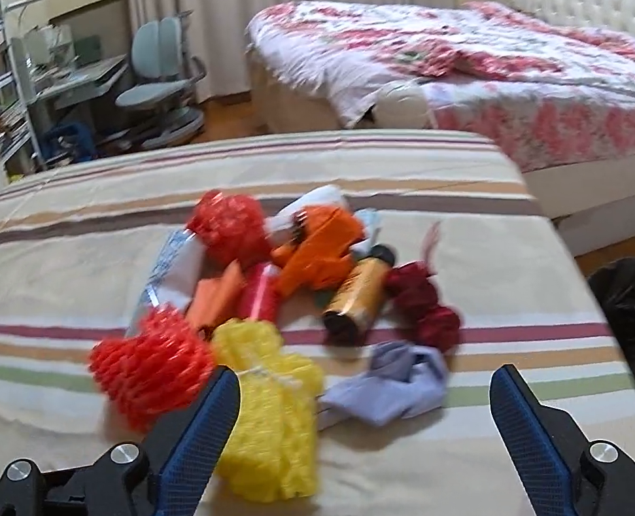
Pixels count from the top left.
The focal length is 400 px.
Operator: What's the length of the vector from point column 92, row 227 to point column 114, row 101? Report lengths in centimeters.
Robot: 263.6
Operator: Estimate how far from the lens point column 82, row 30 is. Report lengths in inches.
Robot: 86.2
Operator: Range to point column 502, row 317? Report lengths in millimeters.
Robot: 228
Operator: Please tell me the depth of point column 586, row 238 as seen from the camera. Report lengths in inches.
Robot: 44.8
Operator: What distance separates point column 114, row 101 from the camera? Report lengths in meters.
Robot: 2.442
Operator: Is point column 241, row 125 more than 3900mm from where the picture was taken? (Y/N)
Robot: N
